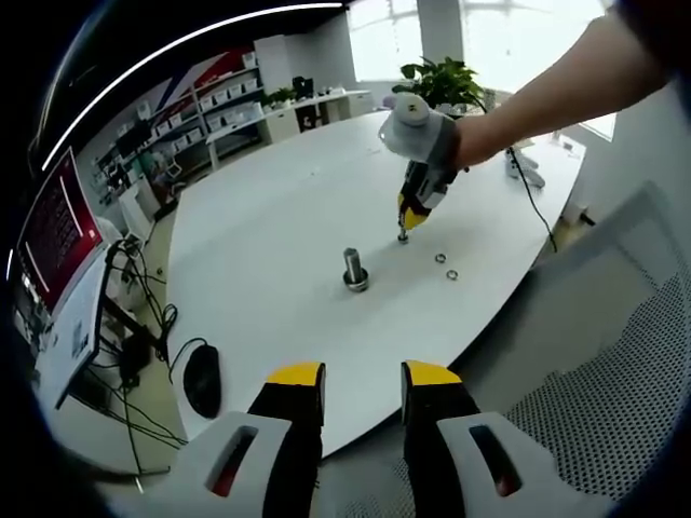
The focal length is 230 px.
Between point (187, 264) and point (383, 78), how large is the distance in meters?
4.236

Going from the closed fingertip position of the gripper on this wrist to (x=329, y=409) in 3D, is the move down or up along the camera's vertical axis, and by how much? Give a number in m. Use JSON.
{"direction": "down", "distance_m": 0.120}

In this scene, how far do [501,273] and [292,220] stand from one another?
1.396 ft

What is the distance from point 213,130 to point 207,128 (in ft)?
0.483

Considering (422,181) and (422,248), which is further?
(422,248)

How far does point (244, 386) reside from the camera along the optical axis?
24.6 cm

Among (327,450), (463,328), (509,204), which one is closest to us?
(327,450)

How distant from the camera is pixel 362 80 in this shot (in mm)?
3393

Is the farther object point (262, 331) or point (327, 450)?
point (262, 331)

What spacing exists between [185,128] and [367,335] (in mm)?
6025

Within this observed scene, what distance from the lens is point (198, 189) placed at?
793 millimetres

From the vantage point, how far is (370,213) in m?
0.461

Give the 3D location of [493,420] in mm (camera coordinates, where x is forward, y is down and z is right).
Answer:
(50, 51, 43)

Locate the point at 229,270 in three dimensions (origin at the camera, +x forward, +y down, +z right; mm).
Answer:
(403, 17, -258)

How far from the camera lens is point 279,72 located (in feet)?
12.228

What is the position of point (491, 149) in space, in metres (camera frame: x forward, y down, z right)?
(0.214, -0.134, 0.158)

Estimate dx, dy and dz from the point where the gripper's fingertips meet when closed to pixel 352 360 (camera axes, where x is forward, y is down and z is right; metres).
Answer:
(0.139, 0.072, -0.006)

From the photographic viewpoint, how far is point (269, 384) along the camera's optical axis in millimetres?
80

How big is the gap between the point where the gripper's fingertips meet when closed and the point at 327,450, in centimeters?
17.5

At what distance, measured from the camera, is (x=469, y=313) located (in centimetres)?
28.2

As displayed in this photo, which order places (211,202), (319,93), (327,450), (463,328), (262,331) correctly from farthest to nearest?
(319,93) > (211,202) > (262,331) > (463,328) > (327,450)

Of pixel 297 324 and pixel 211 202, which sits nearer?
pixel 297 324

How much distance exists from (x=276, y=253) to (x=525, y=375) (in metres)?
0.451

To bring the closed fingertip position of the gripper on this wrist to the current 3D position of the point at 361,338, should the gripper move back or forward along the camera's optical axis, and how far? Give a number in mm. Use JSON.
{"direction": "forward", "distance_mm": 158}

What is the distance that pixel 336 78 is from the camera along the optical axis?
378.3 centimetres

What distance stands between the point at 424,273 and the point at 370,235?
0.126 m

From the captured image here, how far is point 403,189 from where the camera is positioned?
1.109 ft
